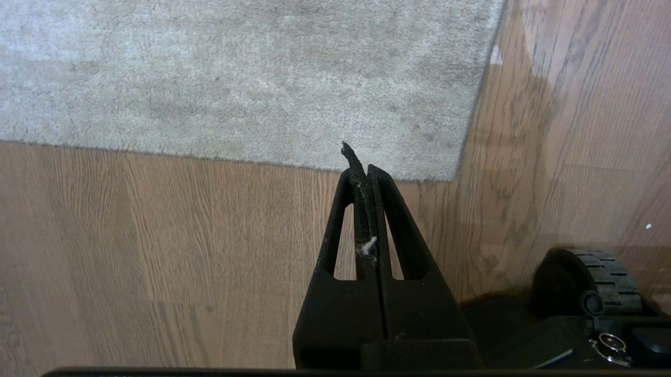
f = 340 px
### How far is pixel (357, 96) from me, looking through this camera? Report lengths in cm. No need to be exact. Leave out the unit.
44

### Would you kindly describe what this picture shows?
A black gripper points over a wood-look floor partly covered by a pale grey rug, with a black treaded wheel and other dark robot parts at the lower right.

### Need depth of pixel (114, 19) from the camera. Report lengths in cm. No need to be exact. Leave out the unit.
42

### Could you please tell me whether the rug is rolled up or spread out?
The rug is spread out flat on the floor.

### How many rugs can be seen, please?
Just one.

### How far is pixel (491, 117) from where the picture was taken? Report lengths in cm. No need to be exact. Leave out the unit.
46

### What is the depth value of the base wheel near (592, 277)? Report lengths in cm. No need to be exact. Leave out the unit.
44

